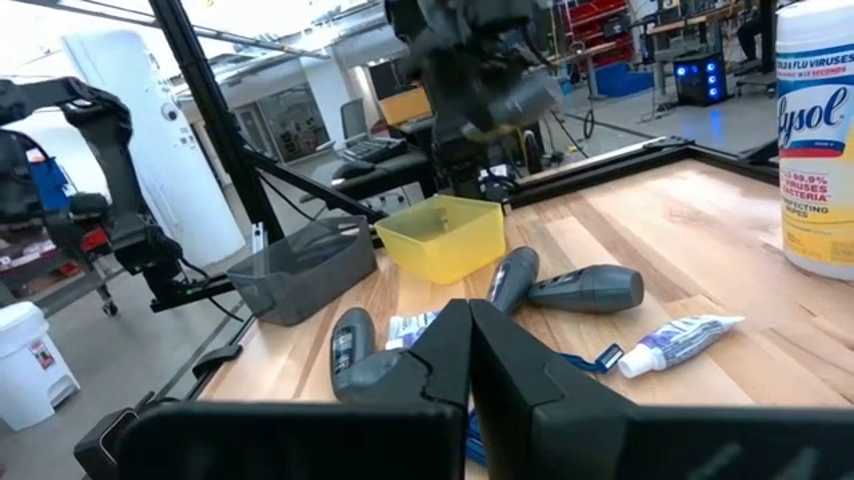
Straight-line range from the fingertips to the tube located at (689, 334): 28.7 cm.
